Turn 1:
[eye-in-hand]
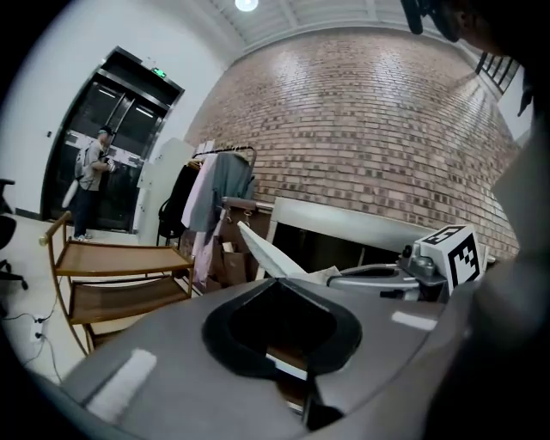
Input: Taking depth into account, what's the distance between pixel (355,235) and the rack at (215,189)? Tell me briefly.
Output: Straight line: 749 millimetres.
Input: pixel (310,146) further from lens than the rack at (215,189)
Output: yes
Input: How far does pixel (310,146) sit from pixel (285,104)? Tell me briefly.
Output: Best guess: 685 millimetres.
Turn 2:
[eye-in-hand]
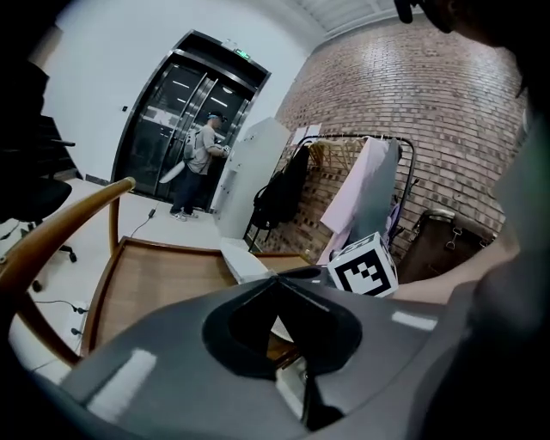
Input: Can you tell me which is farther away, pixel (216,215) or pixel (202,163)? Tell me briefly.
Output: Farther: pixel (216,215)
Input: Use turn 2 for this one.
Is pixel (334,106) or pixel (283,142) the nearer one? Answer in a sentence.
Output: Pixel (334,106) is closest.
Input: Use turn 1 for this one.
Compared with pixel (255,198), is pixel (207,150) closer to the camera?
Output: no
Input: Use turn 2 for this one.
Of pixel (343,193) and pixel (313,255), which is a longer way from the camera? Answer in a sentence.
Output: Pixel (313,255) is the more distant one.
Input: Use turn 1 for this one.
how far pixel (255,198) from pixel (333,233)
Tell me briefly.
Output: 863 millimetres
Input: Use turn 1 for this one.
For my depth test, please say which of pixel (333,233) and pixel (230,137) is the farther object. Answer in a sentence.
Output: The more distant is pixel (230,137).
